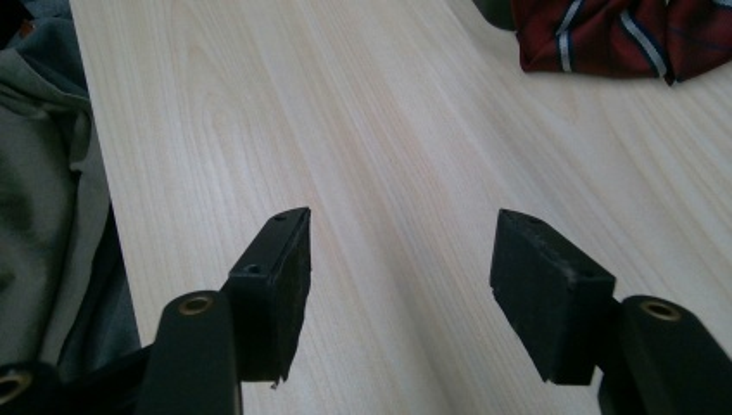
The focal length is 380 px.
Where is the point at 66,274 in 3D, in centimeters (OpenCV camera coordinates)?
(-20.8, 4.7, 26.0)

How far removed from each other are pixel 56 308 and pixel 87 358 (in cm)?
4.2

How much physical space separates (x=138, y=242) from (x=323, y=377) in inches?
4.69

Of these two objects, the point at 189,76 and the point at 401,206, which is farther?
the point at 189,76

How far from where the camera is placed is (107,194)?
0.266 metres

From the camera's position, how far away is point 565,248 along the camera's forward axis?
0.255ft

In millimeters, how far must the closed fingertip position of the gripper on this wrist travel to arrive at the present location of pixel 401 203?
75

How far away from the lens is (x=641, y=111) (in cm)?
18.5

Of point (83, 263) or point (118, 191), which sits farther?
point (83, 263)

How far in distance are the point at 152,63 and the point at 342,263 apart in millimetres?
173

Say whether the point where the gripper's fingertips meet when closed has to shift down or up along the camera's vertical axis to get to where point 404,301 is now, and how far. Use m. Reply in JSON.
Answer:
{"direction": "down", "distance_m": 0.037}

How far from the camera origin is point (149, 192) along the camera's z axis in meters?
0.204

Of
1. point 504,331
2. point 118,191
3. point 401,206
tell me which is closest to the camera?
point 504,331

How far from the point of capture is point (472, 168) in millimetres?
187

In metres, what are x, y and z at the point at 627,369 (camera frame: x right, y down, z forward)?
(0.043, 0.027, 0.061)

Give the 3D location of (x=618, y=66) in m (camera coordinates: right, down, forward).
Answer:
(0.127, -0.070, 0.186)

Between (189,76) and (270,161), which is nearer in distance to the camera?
(270,161)

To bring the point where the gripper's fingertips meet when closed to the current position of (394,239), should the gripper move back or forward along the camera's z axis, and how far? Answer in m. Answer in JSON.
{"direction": "forward", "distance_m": 0.069}

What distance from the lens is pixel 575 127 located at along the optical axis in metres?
0.187

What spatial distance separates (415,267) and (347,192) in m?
0.050

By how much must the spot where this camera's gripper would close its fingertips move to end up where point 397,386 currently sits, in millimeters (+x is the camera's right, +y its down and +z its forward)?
(5, 71, 50)

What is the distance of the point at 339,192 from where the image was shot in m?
0.191

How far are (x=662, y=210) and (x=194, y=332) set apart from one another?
0.198 meters

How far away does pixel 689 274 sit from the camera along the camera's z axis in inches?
6.37

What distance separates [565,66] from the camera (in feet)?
0.628

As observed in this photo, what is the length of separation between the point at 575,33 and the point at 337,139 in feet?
0.420

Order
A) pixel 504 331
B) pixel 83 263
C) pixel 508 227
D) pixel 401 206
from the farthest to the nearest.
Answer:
pixel 83 263 → pixel 401 206 → pixel 504 331 → pixel 508 227
